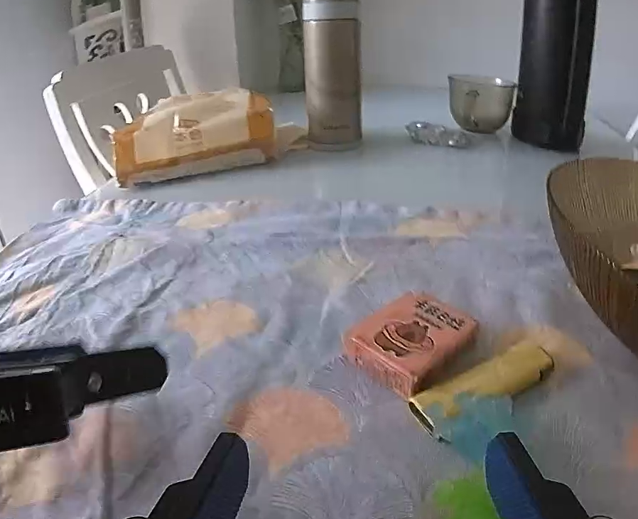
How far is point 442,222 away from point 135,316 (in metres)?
0.24

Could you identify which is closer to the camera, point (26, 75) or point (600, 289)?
point (600, 289)

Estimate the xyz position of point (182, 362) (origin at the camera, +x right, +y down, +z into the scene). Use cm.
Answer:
(-7.6, 5.5, 23.0)

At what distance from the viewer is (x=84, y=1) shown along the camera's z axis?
0.86 metres

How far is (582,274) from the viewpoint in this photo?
192 mm

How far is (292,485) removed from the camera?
0.528 ft

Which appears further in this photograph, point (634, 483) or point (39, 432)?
point (634, 483)

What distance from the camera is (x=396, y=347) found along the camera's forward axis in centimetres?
20.0

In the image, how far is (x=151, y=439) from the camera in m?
0.18

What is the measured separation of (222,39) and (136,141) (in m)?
0.51

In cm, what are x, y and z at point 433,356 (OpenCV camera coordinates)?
(5.3, 4.4, 19.4)

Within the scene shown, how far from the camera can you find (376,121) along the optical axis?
2.146ft

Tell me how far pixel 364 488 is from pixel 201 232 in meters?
0.25

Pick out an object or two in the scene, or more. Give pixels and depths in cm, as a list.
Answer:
- light blue toy (477, 421): 15.9 cm
- yellow tube (484, 382): 18.6 cm
- woven bowl (629, 314): 15.9 cm
- beige flask (332, 72): 49.3 cm
- tall black flask (562, 26): 44.6 cm
- pink box (411, 340): 20.4 cm

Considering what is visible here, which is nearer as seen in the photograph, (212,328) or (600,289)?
(600,289)

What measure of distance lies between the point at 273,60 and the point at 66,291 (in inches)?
32.02

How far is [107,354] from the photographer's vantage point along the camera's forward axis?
0.14m

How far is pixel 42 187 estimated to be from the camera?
39.06 inches
